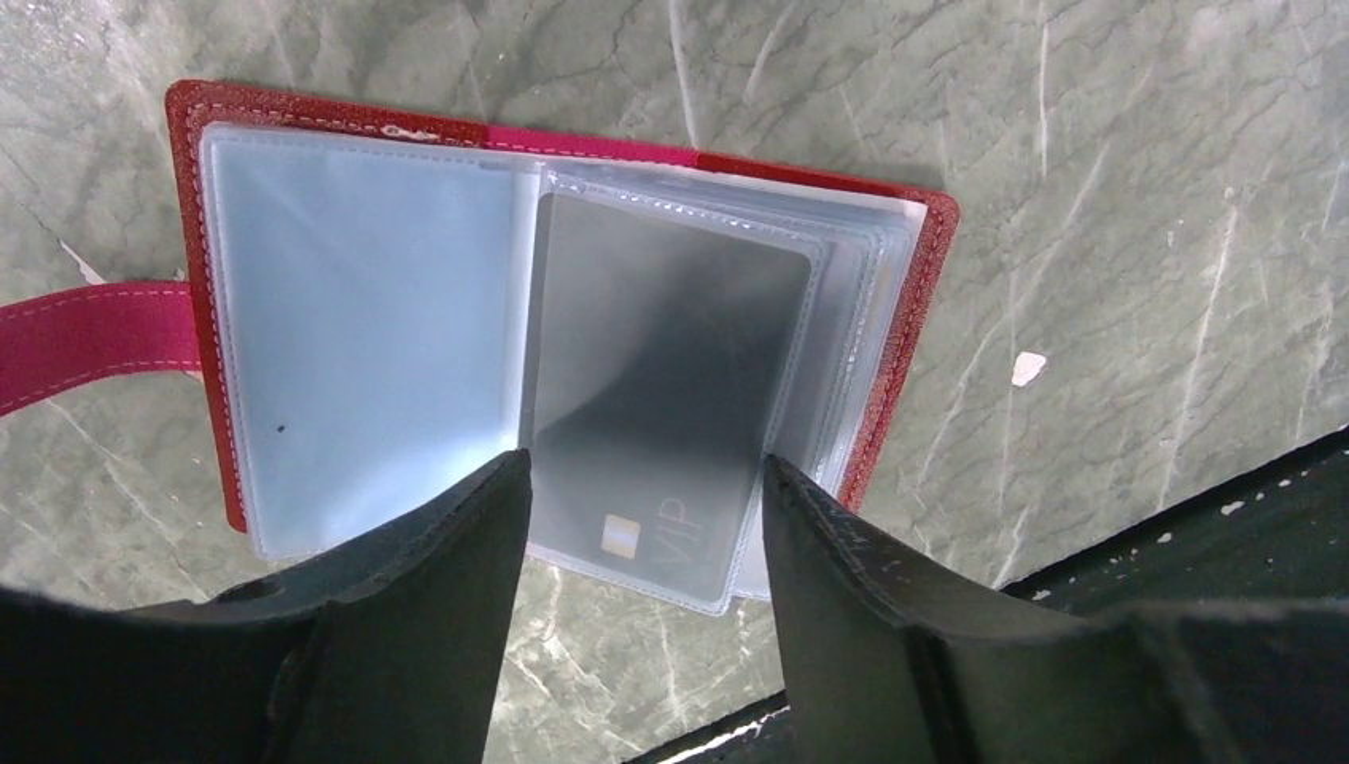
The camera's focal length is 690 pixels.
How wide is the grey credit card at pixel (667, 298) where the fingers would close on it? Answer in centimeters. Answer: 5.2 cm, roughly.
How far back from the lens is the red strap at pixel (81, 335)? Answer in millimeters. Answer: Maybe 140 mm.
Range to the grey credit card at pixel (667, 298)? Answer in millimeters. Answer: The depth is 133 mm.
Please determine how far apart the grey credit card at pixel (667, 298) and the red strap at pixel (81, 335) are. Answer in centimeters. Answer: approx 12.1 cm
